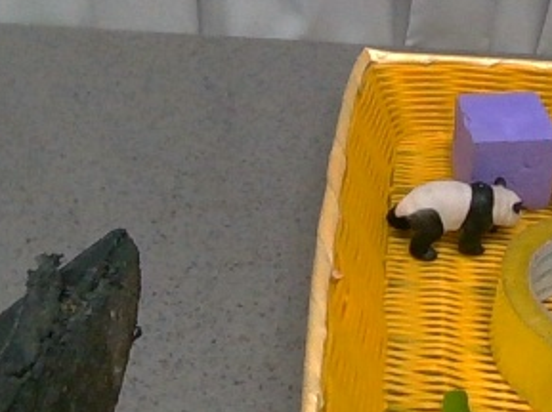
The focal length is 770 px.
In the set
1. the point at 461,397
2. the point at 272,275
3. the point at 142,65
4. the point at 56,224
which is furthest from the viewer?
the point at 142,65

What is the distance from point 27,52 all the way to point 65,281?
67.5cm

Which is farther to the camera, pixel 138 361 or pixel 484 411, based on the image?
pixel 138 361

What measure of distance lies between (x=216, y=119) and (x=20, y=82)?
0.181 metres

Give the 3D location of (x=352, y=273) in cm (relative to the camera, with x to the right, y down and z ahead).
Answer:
(4.2, 3.6, 42.1)

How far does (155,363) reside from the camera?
441 mm

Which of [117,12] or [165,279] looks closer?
[165,279]

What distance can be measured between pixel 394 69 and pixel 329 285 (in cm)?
24.2

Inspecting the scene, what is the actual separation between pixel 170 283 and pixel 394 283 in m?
0.137

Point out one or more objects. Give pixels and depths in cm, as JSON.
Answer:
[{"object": "yellow basket", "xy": [335, 296], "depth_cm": 39.0}]

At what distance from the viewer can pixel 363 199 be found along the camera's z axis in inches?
19.02

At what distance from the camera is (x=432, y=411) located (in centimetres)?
40.1

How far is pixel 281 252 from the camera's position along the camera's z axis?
50.3 cm

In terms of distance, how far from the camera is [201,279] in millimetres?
489

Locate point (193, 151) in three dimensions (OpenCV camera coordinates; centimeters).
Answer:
(-6.1, -4.2, 59.1)

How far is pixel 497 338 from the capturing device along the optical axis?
1.354ft

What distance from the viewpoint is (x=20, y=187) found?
566 mm

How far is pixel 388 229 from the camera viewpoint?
506 mm
